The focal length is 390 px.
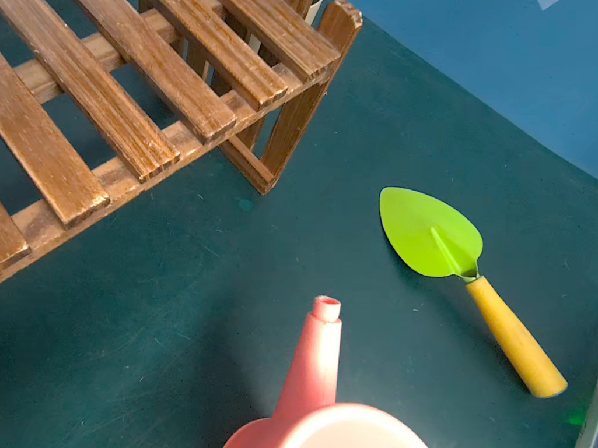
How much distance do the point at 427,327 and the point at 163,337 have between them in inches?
9.29

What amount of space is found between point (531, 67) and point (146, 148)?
1.842ft

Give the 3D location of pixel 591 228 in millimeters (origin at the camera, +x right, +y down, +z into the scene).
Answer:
(308, 5, 531)

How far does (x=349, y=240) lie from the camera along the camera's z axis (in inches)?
15.51

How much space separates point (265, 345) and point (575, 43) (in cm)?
50.0

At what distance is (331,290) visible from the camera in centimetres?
36.4

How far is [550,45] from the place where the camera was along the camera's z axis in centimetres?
56.9

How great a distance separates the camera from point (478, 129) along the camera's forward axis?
0.537 meters

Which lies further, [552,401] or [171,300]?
[552,401]

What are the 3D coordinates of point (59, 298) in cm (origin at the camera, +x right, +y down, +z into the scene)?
(-18.1, 5.4, 26.3)

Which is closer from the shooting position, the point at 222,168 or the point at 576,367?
the point at 222,168

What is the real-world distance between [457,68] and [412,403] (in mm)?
452

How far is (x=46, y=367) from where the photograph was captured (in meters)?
0.242

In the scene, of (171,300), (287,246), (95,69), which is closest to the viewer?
(95,69)

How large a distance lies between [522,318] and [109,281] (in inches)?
15.07

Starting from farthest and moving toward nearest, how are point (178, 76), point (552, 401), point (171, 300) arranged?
point (552, 401)
point (171, 300)
point (178, 76)

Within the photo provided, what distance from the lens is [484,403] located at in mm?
378

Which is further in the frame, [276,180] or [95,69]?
[276,180]

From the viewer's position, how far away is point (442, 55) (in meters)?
0.624

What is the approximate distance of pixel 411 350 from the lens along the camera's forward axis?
37.1 cm

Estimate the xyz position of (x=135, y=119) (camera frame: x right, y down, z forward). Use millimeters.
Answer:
(-81, -48, 182)

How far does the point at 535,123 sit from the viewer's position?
2.038ft

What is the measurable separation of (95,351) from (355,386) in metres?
0.207
